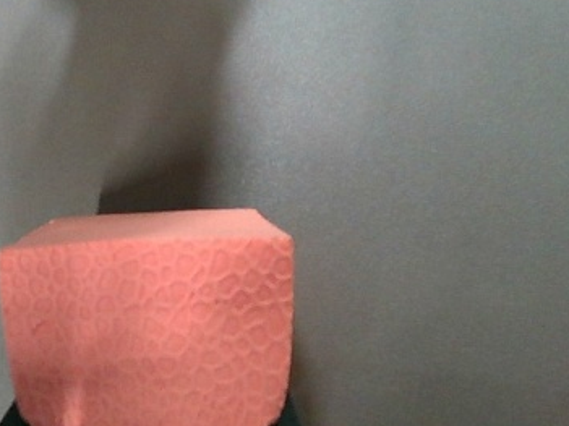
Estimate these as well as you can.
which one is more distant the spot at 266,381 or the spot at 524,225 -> The spot at 524,225.
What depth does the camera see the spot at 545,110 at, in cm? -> 20.6 cm.
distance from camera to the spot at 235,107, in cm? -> 20.6 cm.
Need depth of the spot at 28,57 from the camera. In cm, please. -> 20.9 cm.
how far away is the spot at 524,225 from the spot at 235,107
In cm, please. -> 9.6 cm.
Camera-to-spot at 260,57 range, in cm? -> 20.9 cm.
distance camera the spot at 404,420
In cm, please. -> 19.0 cm.
